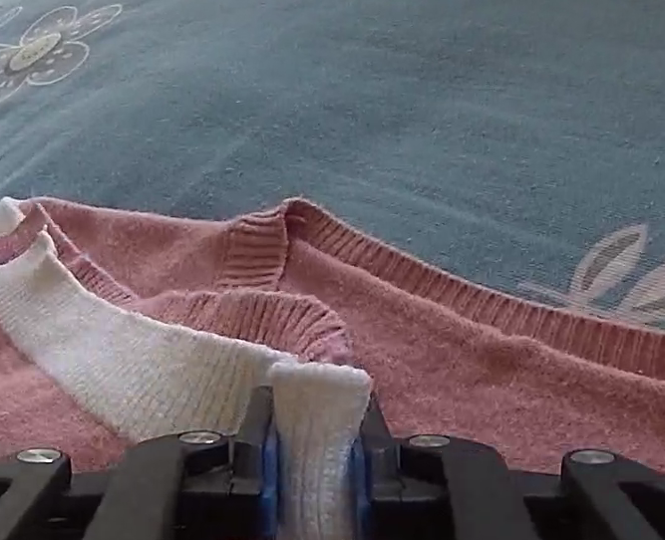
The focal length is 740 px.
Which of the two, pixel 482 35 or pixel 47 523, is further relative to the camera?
pixel 482 35

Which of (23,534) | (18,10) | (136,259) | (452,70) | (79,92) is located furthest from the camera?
(18,10)

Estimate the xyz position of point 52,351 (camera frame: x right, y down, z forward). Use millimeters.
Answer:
(-91, 27, 230)

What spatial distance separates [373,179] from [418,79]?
77 mm

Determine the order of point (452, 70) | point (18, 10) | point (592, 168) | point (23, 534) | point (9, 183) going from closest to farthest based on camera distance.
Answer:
point (23, 534)
point (592, 168)
point (452, 70)
point (9, 183)
point (18, 10)

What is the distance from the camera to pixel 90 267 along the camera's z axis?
0.923ft

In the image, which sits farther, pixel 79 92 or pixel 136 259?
pixel 79 92

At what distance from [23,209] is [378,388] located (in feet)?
0.688

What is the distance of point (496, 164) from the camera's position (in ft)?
0.950

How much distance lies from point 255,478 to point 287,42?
355mm

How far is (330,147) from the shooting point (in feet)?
1.096

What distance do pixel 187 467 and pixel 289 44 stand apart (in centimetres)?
35.3

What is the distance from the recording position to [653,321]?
0.212 metres

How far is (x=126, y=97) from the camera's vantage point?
42.9 cm

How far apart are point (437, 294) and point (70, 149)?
0.254 m

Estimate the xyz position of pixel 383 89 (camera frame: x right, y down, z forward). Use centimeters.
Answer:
(2.5, -8.8, 35.5)

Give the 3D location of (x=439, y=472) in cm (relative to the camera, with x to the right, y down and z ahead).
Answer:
(1.5, 2.8, 9.9)

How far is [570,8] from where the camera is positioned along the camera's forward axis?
0.362 metres

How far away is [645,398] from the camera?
18.9 cm

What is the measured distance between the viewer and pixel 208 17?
488 millimetres

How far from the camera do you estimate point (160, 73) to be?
17.14 inches

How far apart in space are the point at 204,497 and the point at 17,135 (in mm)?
417

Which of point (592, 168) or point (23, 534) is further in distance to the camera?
point (592, 168)
